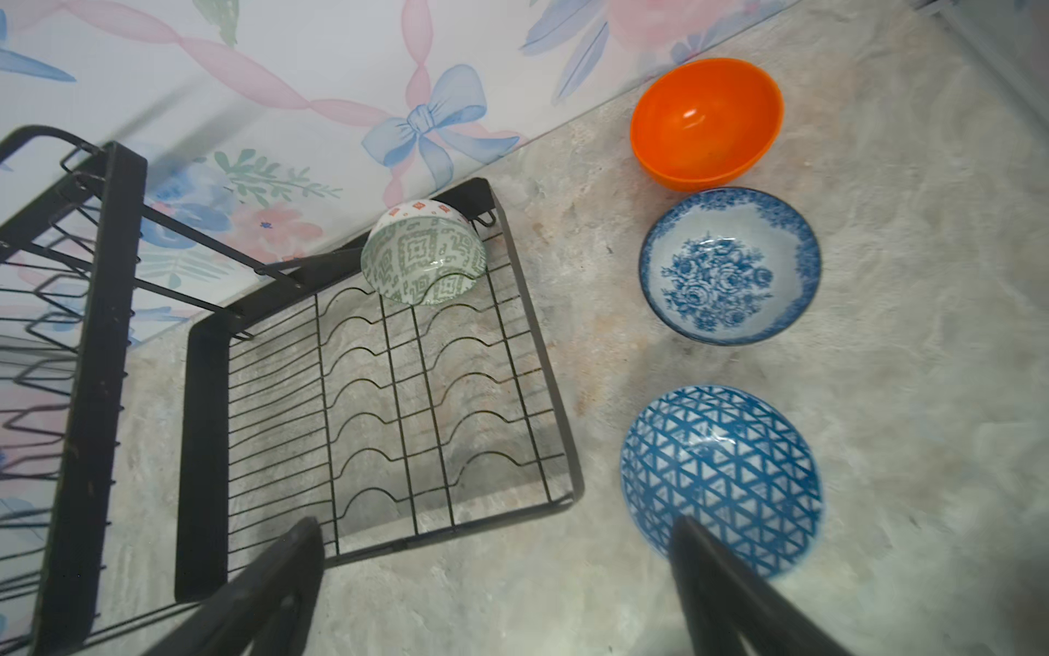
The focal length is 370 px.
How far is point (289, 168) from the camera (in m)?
0.407
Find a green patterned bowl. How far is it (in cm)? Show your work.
Pixel: (424, 261)
Edges: (382, 215), (460, 293)
Apparent span = √((460 − 382)² + (293 − 215)²) = 110 px
Real span ≈ 11.1 cm
Distance from the camera = focal length × real span ÷ apparent span = 370 × 11.1 ÷ 110 = 37.3 cm
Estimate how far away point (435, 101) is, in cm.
37.9
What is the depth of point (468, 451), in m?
0.342
